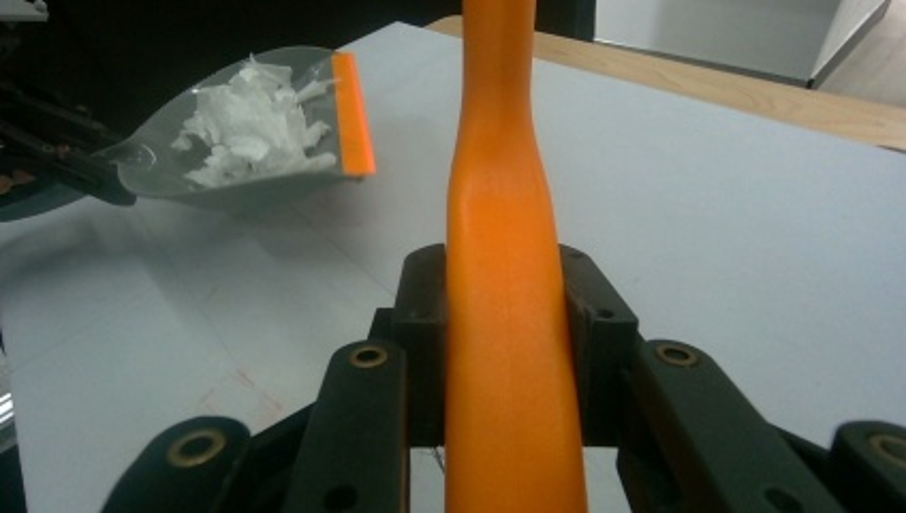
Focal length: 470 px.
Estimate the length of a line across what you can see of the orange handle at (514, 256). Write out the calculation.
Physical span: about 2.1 cm
Edge pixels: (448, 258), (557, 255)
Apparent span = sqrt((557 - 448)^2 + (258 - 255)^2) = 109 px
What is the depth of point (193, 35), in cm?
74.5
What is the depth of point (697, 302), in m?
0.25
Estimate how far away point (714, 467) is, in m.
0.05
